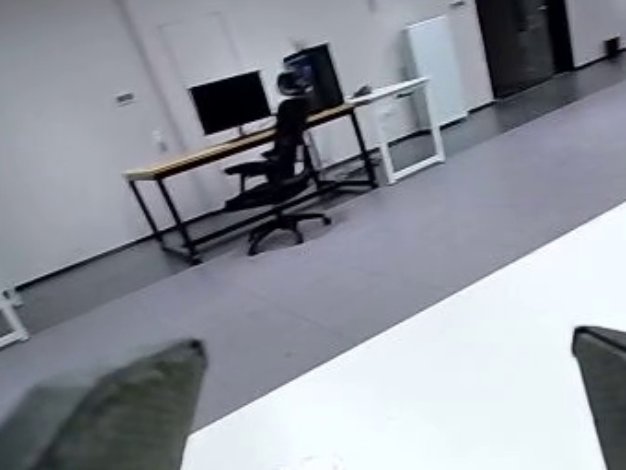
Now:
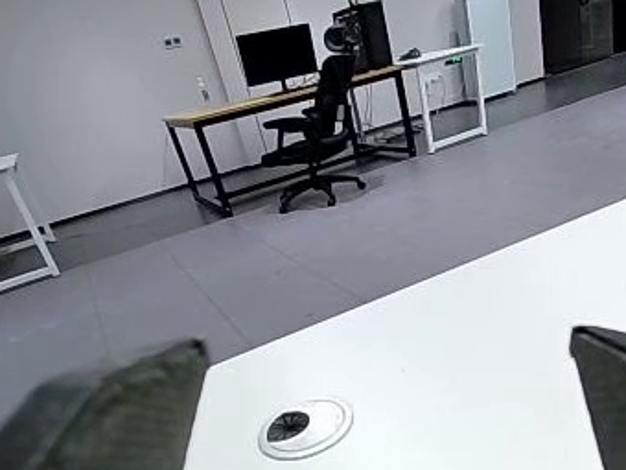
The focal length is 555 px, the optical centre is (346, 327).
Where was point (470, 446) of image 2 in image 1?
out of view
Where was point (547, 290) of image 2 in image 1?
[519, 322]
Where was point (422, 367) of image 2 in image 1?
[408, 412]
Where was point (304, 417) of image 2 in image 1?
out of view
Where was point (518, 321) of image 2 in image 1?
[495, 356]
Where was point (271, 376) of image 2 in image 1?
[260, 436]
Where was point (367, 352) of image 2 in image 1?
[353, 402]
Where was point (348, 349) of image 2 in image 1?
[334, 400]
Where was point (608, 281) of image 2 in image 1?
[575, 308]
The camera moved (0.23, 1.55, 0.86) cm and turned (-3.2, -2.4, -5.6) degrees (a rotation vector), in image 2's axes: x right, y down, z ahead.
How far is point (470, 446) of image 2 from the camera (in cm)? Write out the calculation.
In image 1: out of view, so can't triangulate
Estimated depth: about 31.2 cm
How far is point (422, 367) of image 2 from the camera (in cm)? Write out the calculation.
In image 1: (408, 412)
Lens distortion: small
Without the rotation = (408, 412) rotated by (3.2, 2.4, 5.6) degrees = (424, 388)
Parallax in y = 388 - 367 = 21 px
Pixels from centre = 388 - 327 = 61 px
Depth = (focal length * move down - pixels from centre * move ahead) / parallax = (555 * 1.55 - 61 * 0.86) / 21 = (860.25 - 52.46) / 21 = 807.79 / 21 = 38.5 cm
